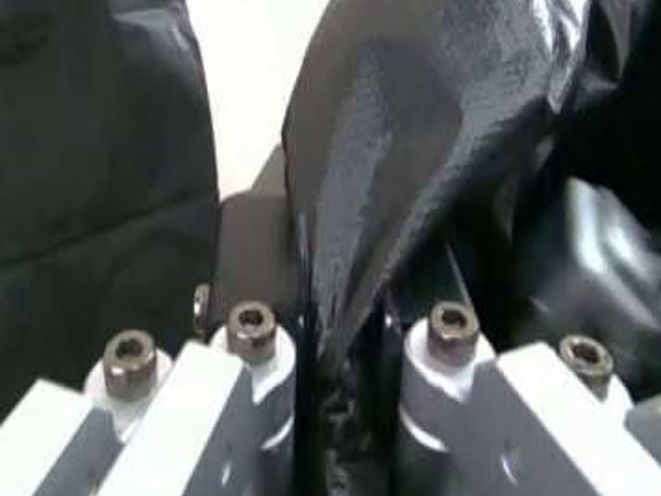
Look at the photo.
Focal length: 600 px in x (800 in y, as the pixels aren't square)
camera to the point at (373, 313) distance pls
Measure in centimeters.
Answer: Looks like 10 cm.
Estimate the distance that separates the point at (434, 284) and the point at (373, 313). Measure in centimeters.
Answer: approx 1 cm
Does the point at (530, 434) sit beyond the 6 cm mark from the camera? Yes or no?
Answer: Yes.
